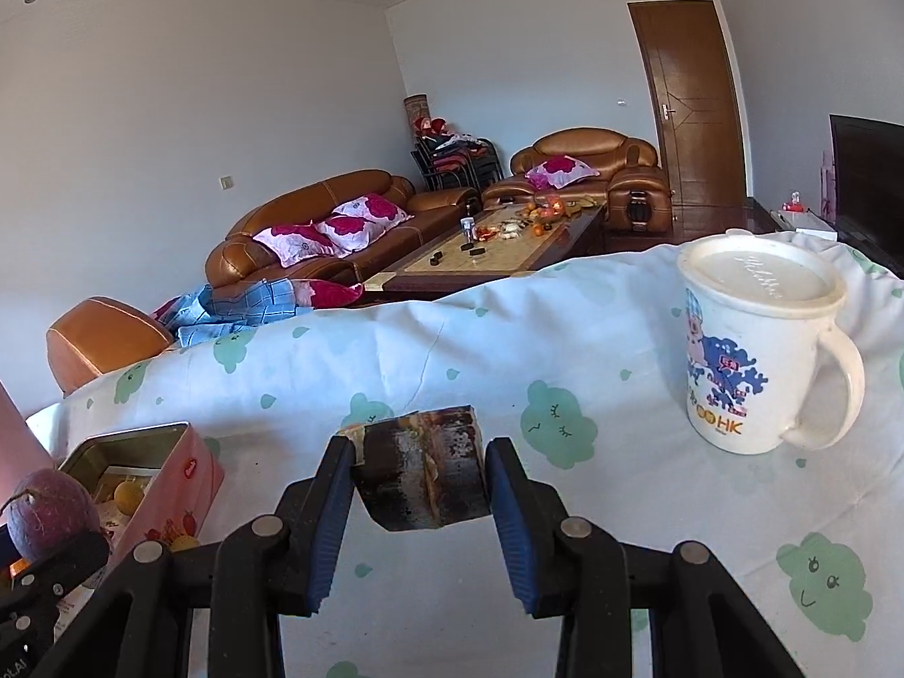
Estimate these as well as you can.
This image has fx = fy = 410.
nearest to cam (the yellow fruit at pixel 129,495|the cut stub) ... cut stub
